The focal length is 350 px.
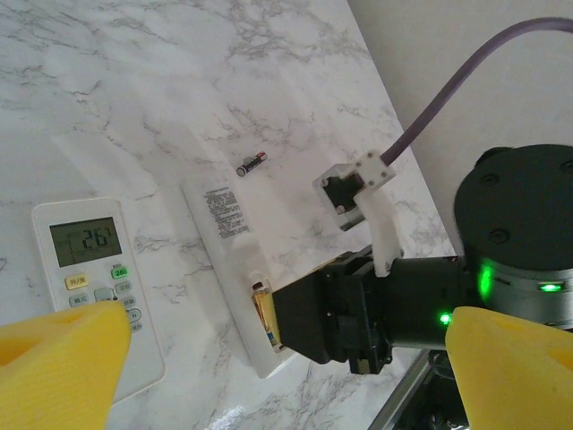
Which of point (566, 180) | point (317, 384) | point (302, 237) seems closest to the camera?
point (566, 180)

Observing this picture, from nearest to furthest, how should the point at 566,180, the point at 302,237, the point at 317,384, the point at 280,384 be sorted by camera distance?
the point at 566,180
the point at 280,384
the point at 317,384
the point at 302,237

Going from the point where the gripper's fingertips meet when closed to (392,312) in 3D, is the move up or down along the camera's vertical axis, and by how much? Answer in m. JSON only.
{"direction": "down", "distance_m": 0.029}

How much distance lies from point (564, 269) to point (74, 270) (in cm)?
24.5

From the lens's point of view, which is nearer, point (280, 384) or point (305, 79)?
point (280, 384)

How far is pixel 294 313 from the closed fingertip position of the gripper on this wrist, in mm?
142

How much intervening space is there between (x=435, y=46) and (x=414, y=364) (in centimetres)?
56.5

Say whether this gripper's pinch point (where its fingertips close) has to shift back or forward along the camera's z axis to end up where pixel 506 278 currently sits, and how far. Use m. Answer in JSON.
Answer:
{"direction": "forward", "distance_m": 0.035}

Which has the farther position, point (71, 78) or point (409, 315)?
point (71, 78)

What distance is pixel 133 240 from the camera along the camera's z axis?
0.859ft

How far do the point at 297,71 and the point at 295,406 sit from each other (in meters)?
0.407

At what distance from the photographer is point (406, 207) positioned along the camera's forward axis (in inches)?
22.91

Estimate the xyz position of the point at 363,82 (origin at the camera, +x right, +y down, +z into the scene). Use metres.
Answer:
(0.139, -0.231, 0.618)

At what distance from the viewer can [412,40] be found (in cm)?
68.3

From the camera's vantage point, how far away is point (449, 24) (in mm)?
636

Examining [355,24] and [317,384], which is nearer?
[317,384]

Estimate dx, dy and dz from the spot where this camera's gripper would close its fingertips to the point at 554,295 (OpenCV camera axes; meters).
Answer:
(0.100, 0.001, 0.034)

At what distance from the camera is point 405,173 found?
0.616 metres

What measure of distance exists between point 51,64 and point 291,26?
34.9 cm

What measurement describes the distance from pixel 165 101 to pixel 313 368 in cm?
28.9

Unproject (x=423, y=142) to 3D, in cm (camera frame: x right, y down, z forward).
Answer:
(28.1, -14.3, 70.8)

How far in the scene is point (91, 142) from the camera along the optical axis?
26.3 centimetres

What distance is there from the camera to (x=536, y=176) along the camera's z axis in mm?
132

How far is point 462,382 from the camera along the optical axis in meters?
0.088

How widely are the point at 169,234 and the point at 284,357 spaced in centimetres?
14.0

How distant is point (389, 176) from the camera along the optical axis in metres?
0.201

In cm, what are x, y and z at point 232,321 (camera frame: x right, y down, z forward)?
(-4.5, 9.1, 29.8)
